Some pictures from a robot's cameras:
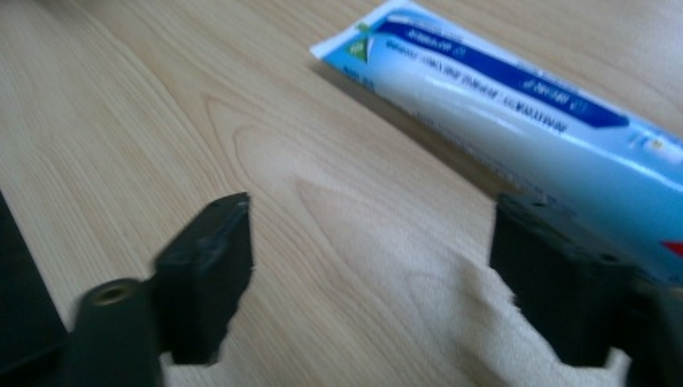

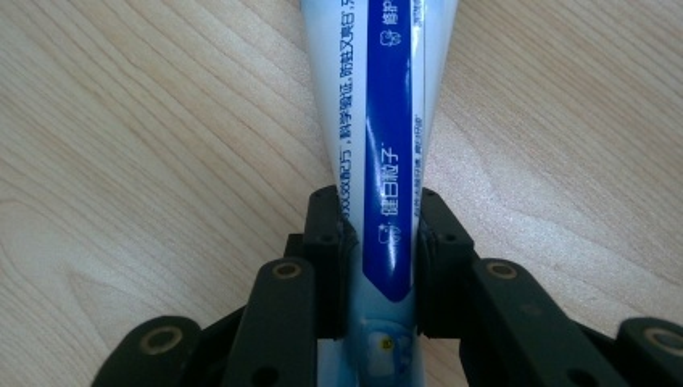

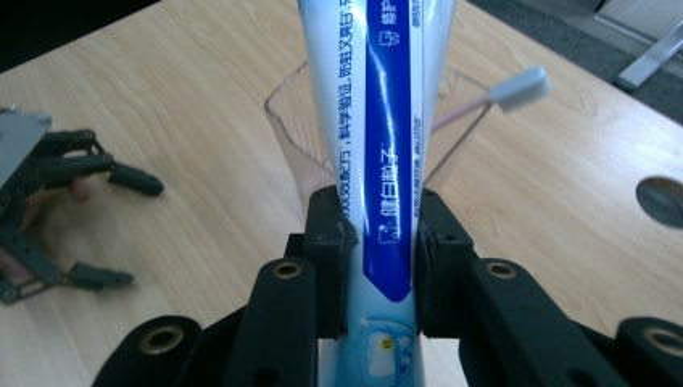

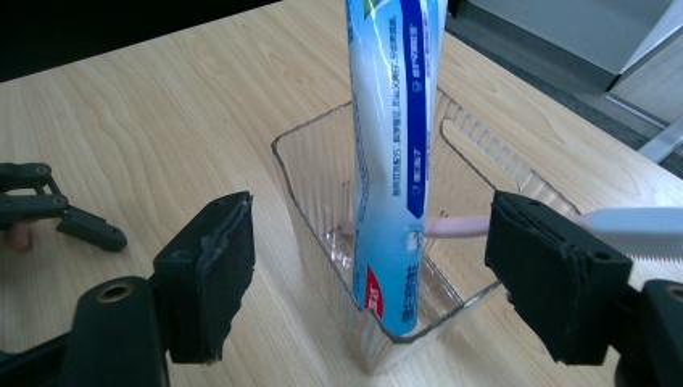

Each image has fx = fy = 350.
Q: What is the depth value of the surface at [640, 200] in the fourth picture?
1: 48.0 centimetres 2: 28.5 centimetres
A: 2: 28.5 centimetres
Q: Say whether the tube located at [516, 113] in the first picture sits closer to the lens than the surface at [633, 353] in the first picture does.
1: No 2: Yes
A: 1: No
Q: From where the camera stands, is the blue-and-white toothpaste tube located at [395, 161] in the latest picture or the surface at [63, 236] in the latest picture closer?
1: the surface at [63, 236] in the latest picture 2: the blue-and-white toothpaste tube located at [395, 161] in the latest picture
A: 2: the blue-and-white toothpaste tube located at [395, 161] in the latest picture
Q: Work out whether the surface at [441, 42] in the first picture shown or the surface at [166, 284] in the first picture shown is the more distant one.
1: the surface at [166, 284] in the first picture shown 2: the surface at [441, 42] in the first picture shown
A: 2: the surface at [441, 42] in the first picture shown
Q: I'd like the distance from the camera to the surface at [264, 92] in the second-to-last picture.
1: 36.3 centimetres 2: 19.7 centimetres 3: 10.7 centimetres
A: 1: 36.3 centimetres
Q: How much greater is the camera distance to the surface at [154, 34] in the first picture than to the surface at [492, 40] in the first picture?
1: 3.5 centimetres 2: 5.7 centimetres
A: 1: 3.5 centimetres
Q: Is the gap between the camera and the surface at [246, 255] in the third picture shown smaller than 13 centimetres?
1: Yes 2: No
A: 2: No
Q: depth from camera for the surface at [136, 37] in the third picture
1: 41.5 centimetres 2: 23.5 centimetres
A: 1: 41.5 centimetres
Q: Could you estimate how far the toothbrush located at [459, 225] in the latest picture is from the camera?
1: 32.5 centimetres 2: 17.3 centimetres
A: 2: 17.3 centimetres
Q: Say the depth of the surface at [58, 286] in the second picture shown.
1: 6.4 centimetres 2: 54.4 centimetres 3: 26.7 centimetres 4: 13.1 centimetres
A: 4: 13.1 centimetres
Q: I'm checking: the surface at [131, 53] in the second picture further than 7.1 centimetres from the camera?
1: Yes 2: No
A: 1: Yes
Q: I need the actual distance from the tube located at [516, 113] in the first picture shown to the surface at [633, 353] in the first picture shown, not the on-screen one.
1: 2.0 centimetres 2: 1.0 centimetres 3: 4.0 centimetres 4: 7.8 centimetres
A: 4: 7.8 centimetres
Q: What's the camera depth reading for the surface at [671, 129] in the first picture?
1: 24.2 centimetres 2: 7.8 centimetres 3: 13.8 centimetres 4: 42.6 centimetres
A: 3: 13.8 centimetres
